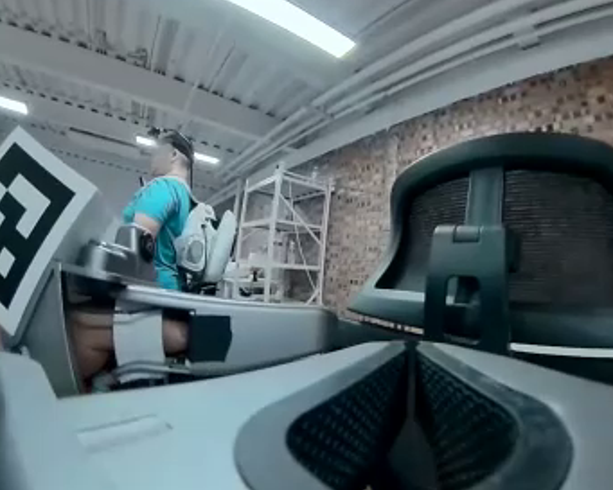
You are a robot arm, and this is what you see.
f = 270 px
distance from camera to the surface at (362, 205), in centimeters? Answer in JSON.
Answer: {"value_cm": 253.2}
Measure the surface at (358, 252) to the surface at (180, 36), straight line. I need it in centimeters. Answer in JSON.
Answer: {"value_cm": 279.3}
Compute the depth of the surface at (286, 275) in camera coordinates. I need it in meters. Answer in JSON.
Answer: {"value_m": 3.563}
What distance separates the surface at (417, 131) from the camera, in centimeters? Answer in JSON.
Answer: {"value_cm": 199.5}
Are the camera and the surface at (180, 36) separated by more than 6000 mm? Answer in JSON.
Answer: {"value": false}
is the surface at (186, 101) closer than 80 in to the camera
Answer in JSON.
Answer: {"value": false}
